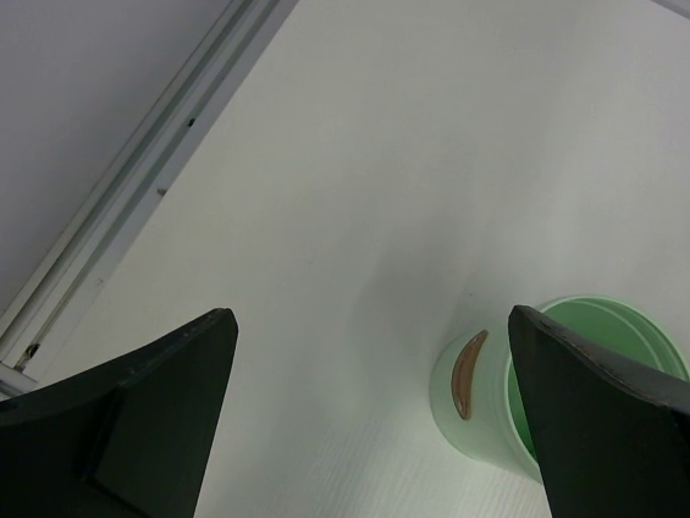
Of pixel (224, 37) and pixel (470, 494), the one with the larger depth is pixel (224, 37).
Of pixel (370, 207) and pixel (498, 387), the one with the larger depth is pixel (370, 207).
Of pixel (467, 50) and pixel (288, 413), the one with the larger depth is pixel (467, 50).
